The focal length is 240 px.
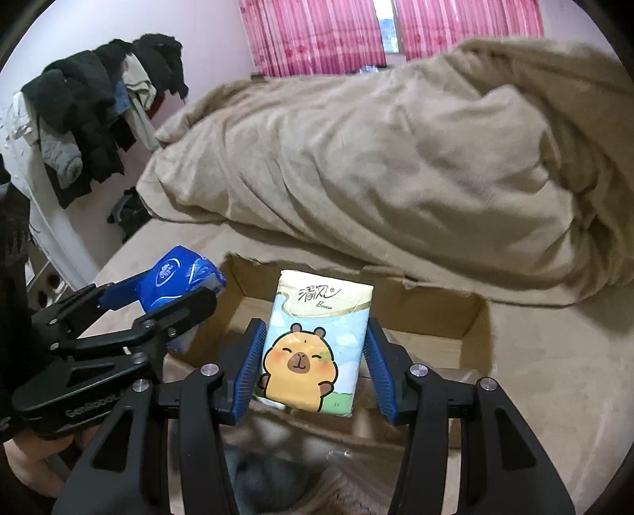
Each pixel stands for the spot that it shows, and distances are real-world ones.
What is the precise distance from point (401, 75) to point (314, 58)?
2231mm

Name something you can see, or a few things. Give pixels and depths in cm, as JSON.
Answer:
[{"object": "blue pack", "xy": [178, 277], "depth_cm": 14.9}]

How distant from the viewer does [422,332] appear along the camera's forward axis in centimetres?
21.0

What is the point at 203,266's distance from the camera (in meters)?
0.155

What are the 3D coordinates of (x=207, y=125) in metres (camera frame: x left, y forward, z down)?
(0.204, 0.386, -0.258)

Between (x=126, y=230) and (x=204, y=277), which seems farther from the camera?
(x=126, y=230)

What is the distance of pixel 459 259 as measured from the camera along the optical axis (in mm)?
225

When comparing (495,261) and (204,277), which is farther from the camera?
(495,261)

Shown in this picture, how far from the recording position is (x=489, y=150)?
0.163 metres

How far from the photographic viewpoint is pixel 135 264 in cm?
39.5

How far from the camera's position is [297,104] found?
35.1cm

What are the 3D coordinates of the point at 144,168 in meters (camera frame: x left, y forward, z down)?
(1.169, 1.305, -0.634)

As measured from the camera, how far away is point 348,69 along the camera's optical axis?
1.836 m

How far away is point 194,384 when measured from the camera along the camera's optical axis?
6.5 cm

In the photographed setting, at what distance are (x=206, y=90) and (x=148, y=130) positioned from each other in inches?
35.23

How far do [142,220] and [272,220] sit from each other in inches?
46.54

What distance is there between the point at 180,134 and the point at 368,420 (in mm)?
617

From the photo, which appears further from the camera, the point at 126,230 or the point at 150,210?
the point at 126,230
